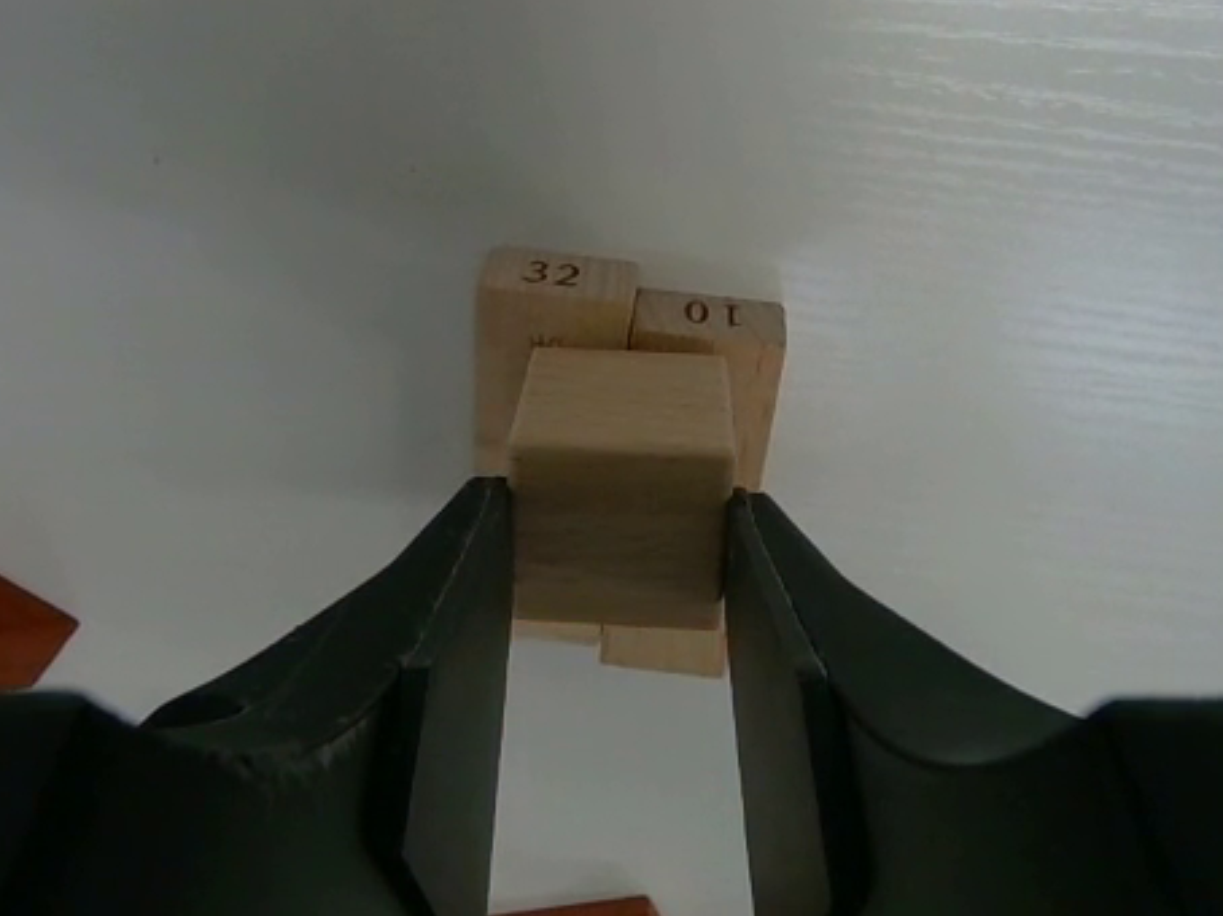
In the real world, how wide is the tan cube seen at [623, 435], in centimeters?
2.8 centimeters.
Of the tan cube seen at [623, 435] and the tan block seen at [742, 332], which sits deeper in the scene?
The tan block.
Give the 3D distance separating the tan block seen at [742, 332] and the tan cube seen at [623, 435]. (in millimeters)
37 millimeters.
